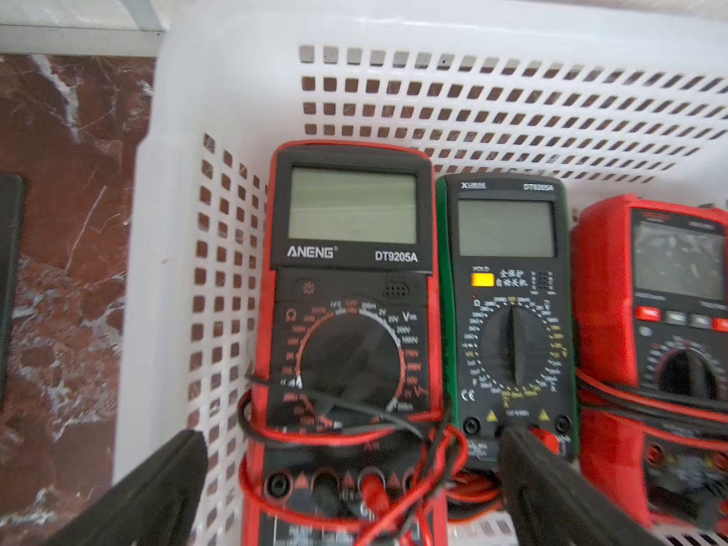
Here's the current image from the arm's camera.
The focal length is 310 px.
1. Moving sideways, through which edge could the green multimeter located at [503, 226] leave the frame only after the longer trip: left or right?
left
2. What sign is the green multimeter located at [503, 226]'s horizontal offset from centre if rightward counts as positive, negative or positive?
positive
